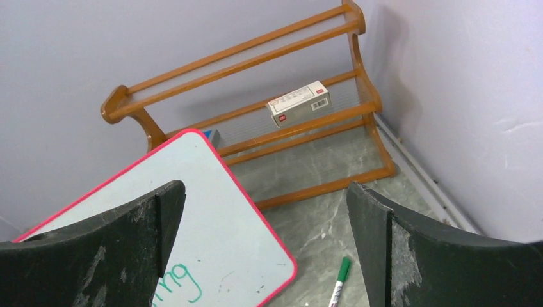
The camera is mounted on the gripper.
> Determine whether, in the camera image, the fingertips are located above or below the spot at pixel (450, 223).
Above
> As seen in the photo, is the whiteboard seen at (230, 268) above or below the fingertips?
Below
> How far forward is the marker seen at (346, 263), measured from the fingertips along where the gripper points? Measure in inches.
3 in
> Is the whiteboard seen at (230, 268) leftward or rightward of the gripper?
Left
